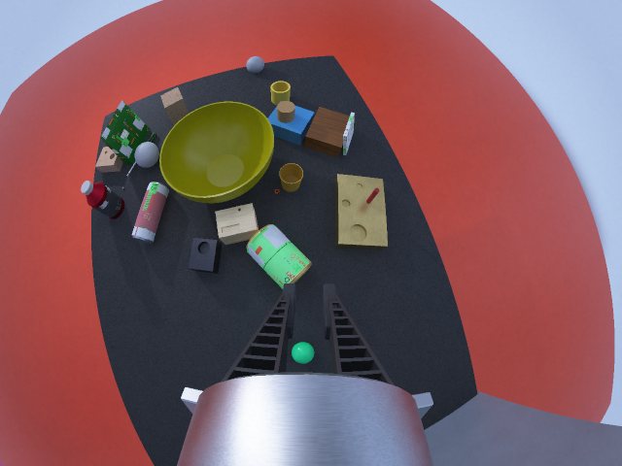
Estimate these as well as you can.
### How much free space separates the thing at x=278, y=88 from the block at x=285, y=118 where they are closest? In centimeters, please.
approx. 3 centimetres

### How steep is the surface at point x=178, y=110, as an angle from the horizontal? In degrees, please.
approx. 90°

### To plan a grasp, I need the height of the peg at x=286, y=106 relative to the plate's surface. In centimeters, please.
approx. 4 centimetres

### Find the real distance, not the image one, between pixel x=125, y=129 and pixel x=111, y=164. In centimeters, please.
approx. 10 centimetres

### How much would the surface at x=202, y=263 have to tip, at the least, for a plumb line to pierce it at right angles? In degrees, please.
approx. 0°

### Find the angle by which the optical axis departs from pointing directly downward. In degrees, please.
approx. 17°

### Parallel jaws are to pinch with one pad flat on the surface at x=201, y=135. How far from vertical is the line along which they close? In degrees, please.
approx. 53°

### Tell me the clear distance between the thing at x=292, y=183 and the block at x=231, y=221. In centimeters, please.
approx. 8 centimetres

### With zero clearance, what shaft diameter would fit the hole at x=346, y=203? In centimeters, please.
approx. 2 centimetres

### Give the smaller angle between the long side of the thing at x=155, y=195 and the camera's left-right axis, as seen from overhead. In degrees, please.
approx. 82°

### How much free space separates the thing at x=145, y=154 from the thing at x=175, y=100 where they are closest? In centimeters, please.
approx. 7 centimetres

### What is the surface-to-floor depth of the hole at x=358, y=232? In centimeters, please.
approx. 1 centimetre

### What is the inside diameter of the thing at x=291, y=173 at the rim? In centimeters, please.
approx. 5 centimetres

